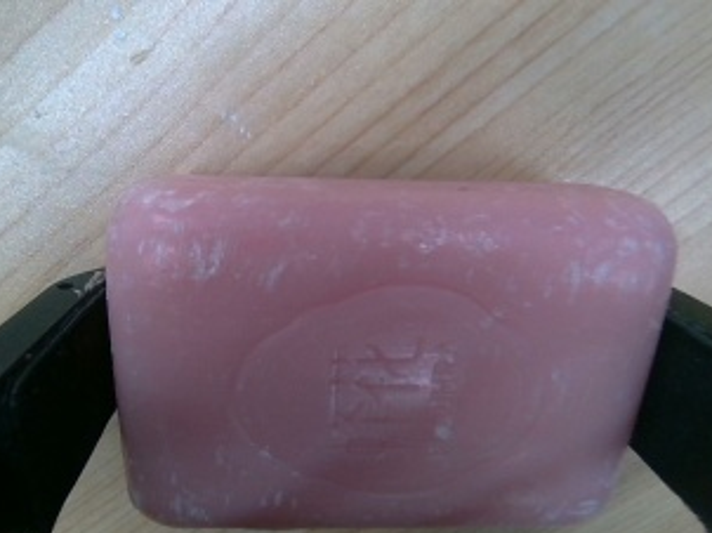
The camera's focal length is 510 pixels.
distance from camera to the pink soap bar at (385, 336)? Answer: 6.3 cm
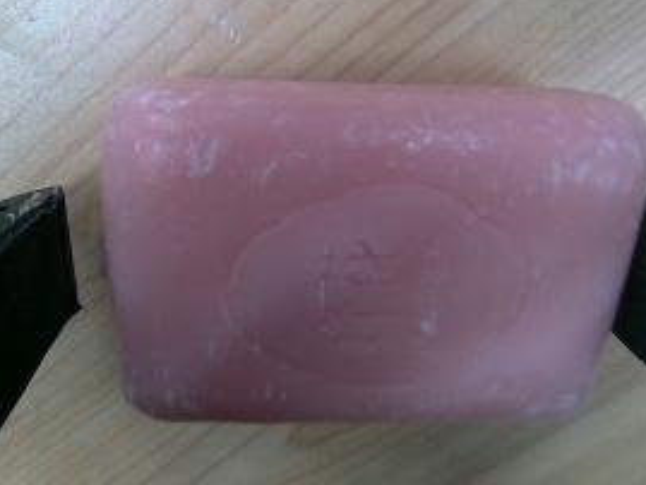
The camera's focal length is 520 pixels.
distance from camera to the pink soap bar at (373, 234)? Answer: 6.2 cm
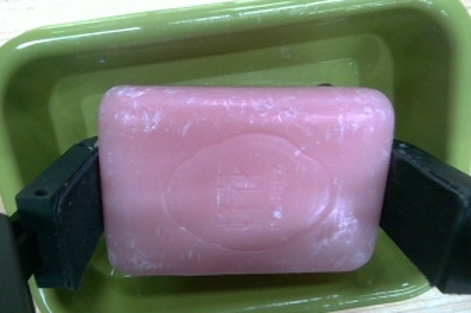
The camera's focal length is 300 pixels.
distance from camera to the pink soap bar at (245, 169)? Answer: 6.9 cm
